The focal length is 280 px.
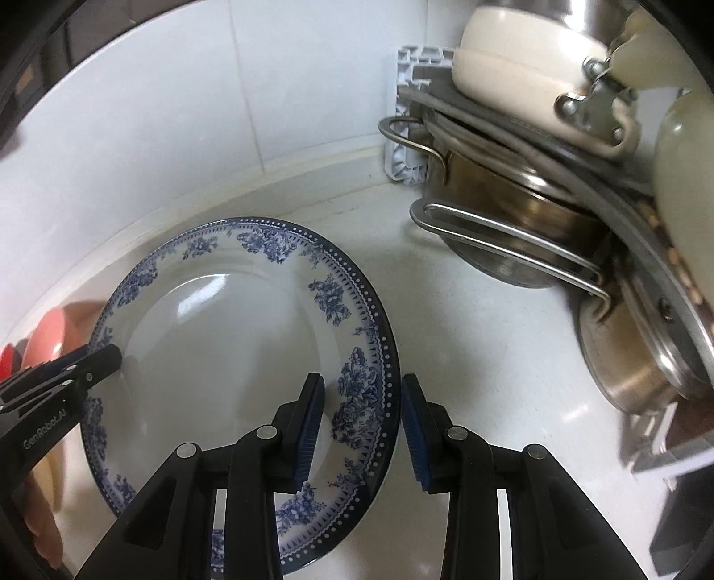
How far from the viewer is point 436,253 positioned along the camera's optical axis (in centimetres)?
22.7

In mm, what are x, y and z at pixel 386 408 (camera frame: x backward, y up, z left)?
(-101, -39, -10)

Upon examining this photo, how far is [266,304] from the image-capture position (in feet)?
0.43

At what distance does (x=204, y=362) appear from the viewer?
121 millimetres

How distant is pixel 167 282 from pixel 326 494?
146 mm

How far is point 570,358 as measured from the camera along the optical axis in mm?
169

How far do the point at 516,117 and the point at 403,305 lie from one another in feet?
0.51

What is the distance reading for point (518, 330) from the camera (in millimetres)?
184

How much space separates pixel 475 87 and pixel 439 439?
0.20m

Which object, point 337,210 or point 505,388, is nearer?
point 505,388

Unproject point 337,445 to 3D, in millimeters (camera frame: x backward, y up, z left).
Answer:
(-99, -55, 10)

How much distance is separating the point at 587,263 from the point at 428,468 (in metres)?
0.18

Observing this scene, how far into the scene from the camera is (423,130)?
207 millimetres

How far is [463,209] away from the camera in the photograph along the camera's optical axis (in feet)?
0.51

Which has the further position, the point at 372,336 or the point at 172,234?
the point at 172,234

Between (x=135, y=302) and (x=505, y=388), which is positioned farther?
(x=505, y=388)

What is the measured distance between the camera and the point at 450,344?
18.1 cm

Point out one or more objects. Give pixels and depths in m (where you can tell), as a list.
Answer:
- cream-coloured pot (527,67)
- white rack (408,134)
- plate (214,339): 0.127 m
